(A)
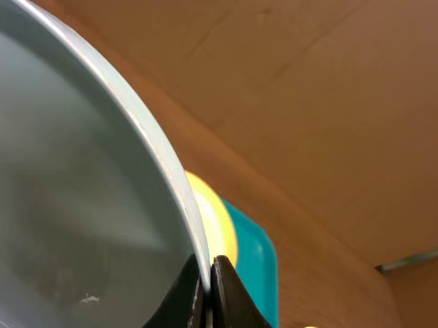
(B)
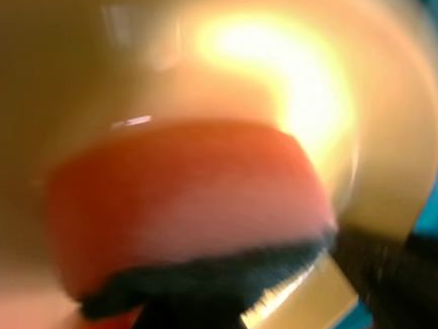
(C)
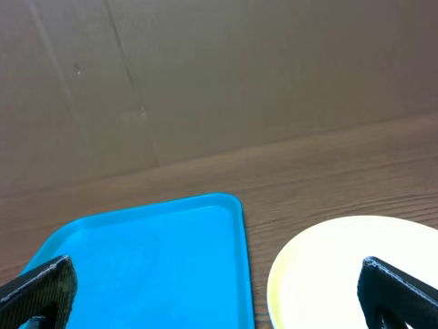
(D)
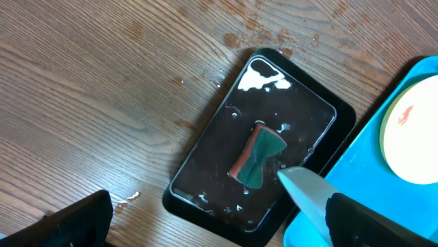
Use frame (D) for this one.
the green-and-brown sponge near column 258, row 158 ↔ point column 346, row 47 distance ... 21.7 centimeters
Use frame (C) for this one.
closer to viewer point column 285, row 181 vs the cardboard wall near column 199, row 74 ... Point column 285, row 181
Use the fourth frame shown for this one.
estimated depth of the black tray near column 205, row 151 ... 34.5 centimeters
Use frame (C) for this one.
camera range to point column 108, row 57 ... 56.8 centimeters
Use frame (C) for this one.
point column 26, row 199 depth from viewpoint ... 66.0 centimeters
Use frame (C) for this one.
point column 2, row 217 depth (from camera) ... 60.4 centimeters
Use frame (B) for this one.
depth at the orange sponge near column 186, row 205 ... 7.9 centimeters
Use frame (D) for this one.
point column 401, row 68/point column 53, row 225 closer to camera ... Point column 53, row 225
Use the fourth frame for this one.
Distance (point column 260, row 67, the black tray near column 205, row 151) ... 15.2 centimeters
